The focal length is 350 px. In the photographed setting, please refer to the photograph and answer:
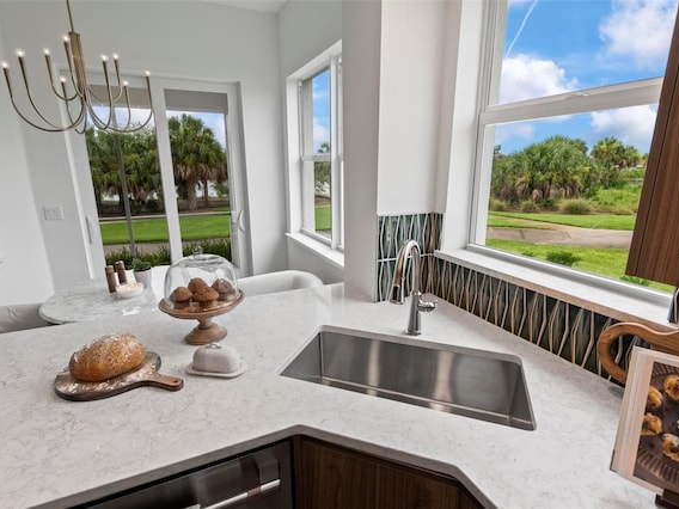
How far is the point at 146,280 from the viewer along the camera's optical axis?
2.11 m

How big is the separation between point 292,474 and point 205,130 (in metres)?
3.08

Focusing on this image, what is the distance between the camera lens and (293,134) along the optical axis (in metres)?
3.16

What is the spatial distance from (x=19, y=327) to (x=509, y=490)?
2.39 m

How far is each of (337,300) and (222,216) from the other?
7.52ft

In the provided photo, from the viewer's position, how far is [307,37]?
8.25 feet

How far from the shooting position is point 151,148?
118 inches

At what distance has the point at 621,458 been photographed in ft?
1.95

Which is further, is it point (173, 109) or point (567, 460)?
point (173, 109)

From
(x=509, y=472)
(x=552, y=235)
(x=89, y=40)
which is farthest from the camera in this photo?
(x=89, y=40)

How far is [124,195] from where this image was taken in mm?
2999

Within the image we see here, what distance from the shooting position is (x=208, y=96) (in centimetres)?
312

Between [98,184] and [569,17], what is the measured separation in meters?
3.24

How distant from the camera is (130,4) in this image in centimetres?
261

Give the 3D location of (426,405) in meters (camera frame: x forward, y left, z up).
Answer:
(1.16, -0.29, -0.50)

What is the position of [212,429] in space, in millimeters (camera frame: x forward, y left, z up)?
(752, 273, -375)

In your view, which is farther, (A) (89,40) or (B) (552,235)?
(A) (89,40)

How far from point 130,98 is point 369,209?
2.59 meters

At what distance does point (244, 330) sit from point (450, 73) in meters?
1.22

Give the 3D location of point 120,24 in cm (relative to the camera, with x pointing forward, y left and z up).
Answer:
(263, 164, 173)

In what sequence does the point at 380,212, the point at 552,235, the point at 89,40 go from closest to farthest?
the point at 552,235
the point at 380,212
the point at 89,40

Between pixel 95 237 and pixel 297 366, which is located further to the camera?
pixel 95 237

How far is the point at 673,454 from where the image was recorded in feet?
1.87
